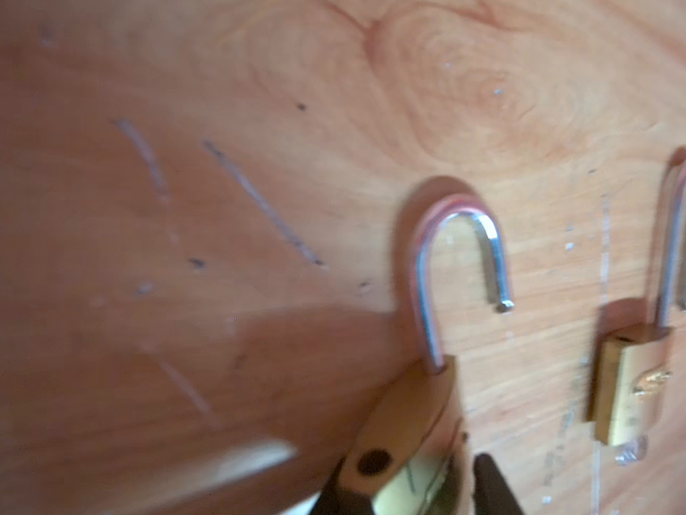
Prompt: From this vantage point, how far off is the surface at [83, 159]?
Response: around 7.1 cm

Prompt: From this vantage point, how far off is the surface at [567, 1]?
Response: around 11.2 cm

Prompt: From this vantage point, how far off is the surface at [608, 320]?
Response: around 14.7 cm

